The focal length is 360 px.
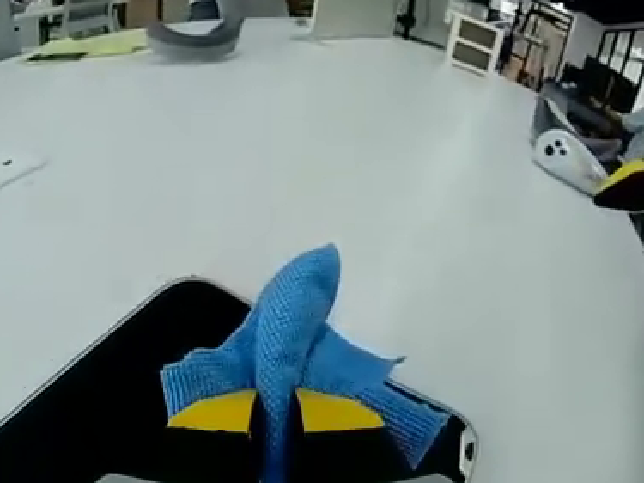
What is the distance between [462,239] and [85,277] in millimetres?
245

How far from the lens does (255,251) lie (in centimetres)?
20.0

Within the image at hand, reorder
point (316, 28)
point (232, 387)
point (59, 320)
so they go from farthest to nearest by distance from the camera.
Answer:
point (316, 28)
point (59, 320)
point (232, 387)

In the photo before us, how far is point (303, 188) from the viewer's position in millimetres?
261

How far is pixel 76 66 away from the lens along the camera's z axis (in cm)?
45.0

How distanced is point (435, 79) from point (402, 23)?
4.013 ft

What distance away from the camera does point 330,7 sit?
2.750 feet

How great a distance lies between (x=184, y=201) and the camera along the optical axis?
0.22m

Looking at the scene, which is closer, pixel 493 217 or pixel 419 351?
pixel 419 351

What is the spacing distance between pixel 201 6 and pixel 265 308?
1.37 meters

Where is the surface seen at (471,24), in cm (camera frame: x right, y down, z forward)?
(53.6, -71.3, 99.6)

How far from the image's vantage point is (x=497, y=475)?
12.3 centimetres

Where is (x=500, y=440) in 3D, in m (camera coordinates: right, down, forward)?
(0.087, 0.091, 0.136)

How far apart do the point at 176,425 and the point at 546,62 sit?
20.554ft

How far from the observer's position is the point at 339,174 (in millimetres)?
287

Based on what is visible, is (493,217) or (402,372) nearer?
(402,372)

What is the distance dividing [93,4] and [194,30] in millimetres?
2192

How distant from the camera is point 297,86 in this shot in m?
0.47

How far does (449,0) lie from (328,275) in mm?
6759

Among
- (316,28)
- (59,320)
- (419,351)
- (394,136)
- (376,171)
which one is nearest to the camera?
(59,320)

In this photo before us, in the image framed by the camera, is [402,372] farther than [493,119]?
No

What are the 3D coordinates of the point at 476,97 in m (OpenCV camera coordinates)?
(0.349, -0.307, 0.702)

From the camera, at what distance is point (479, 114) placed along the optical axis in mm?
572
